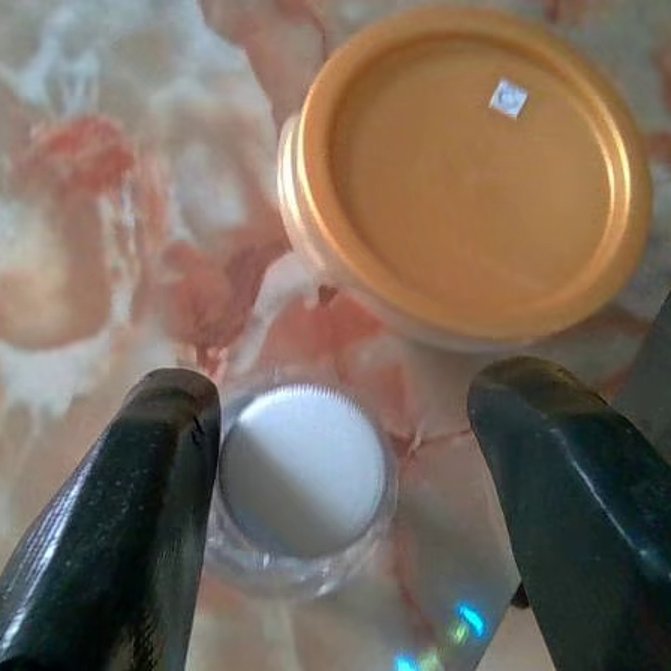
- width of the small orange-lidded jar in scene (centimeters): 12
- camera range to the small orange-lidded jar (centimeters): 21
